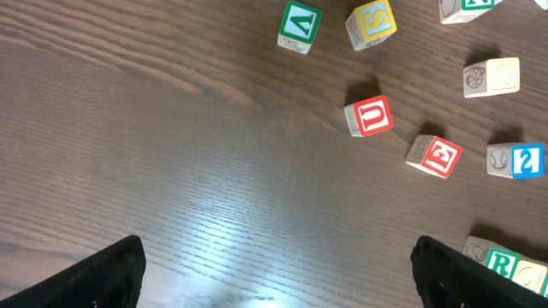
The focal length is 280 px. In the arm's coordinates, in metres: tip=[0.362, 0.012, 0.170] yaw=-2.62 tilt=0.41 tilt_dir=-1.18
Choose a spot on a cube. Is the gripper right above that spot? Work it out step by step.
Cube: at (370, 21)
Spot straight below the gripper: (265, 179)
Gap right in the picture: about 0.087 m
Gap up in the picture: about 0.140 m
Picture right, in the arm's axes = (cos(yaw), sin(yaw)) = (cos(-2.62), sin(-2.62)) = (-0.867, -0.498)
Picture up, in the arm's axes = (-sin(yaw), cos(yaw)) = (0.498, -0.867)
Move = gap right * picture right + gap up * picture up = 0.087 * (-0.867, -0.498) + 0.140 * (0.498, -0.867) = (-0.006, -0.165) m
Target = tip + move = (0.362, 0.012) + (-0.006, -0.165) = (0.356, -0.153) m
Length of the move = sqrt((-0.006)^2 + (-0.165)^2) = 0.165 m
Lined up (within 0.02 m)? 0.165 >= 0.02, so no
